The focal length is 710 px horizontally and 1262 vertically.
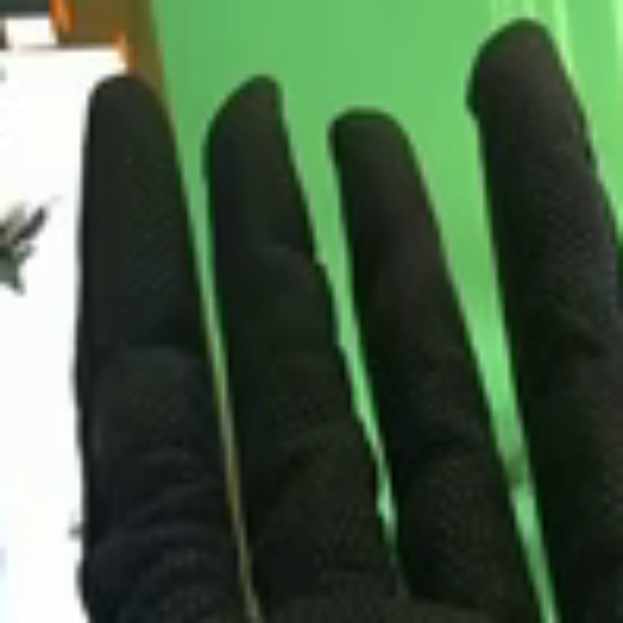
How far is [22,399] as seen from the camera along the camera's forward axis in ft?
1.07

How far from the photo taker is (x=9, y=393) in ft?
1.05

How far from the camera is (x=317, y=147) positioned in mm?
1304

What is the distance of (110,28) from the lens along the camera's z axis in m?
0.45

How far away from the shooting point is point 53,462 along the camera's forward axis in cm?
33.8

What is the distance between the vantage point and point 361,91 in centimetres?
128.0

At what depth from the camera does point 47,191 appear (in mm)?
361

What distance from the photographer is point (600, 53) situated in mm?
1208
